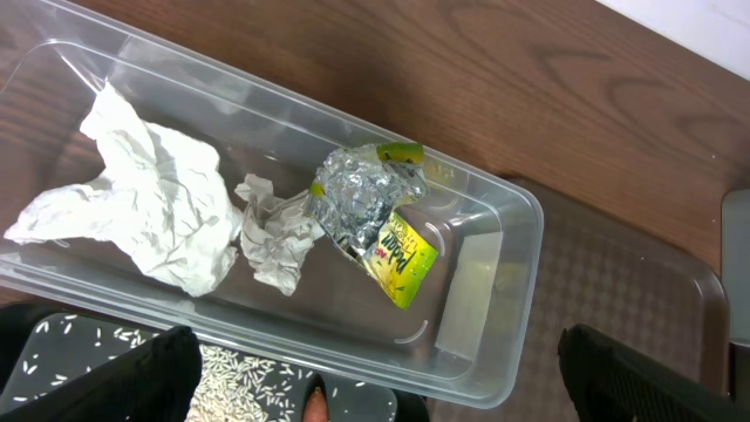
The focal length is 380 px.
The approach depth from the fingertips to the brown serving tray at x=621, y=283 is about 23 cm.
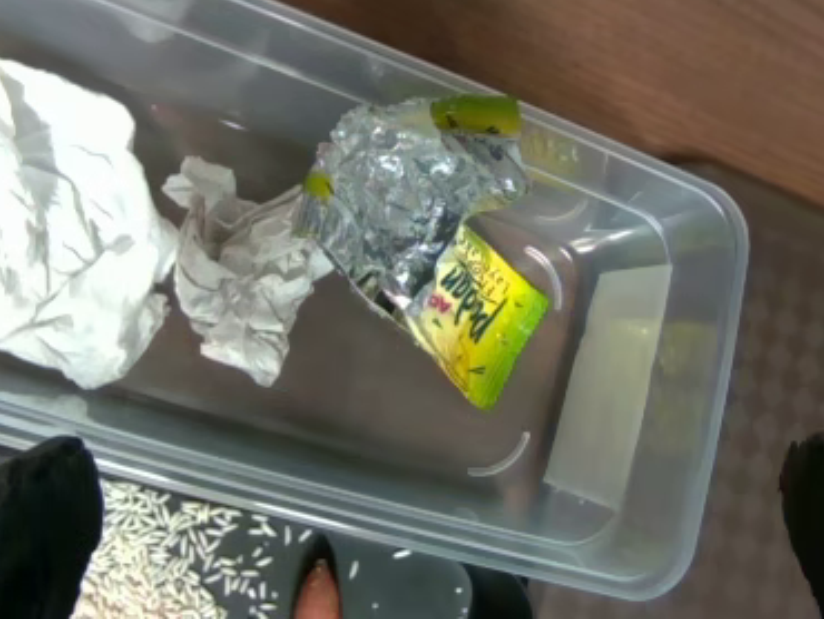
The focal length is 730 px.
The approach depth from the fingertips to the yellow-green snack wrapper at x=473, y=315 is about 18 cm.
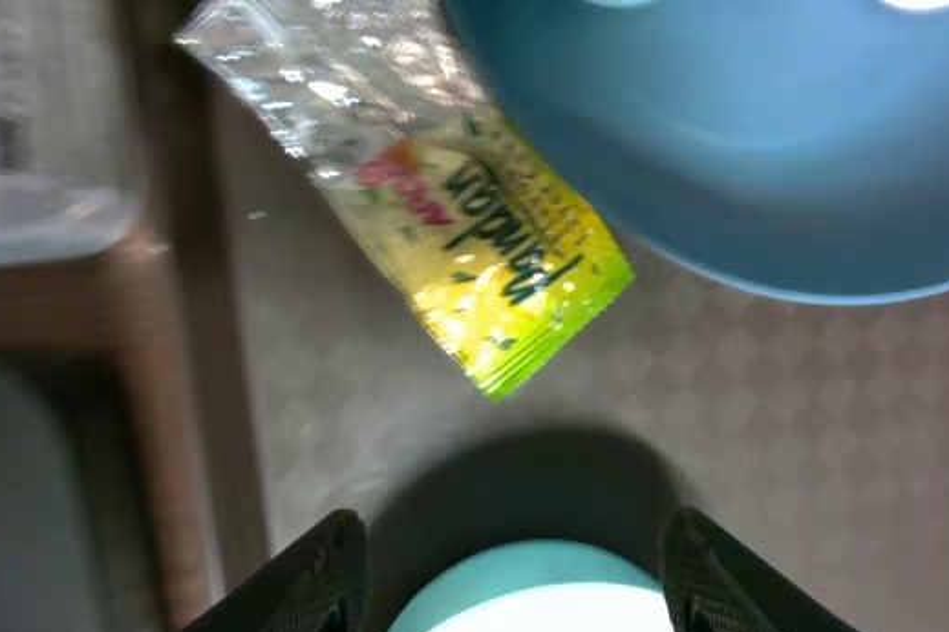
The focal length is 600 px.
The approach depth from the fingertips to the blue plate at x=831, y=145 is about 11 cm.
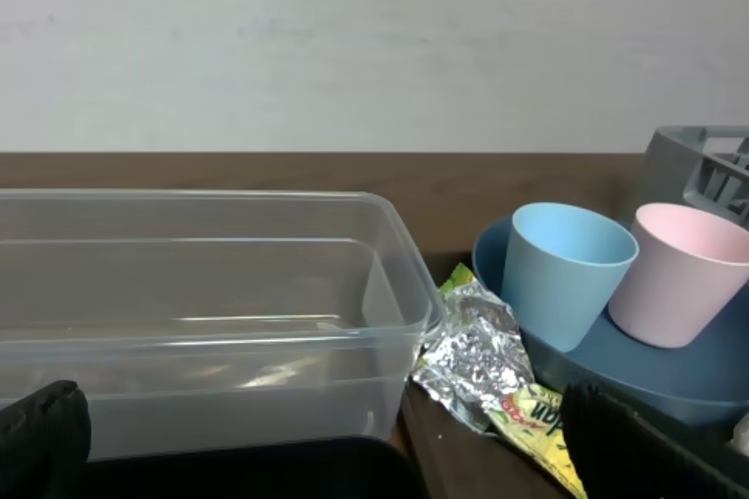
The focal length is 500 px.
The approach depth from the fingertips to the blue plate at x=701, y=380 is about 18 cm.
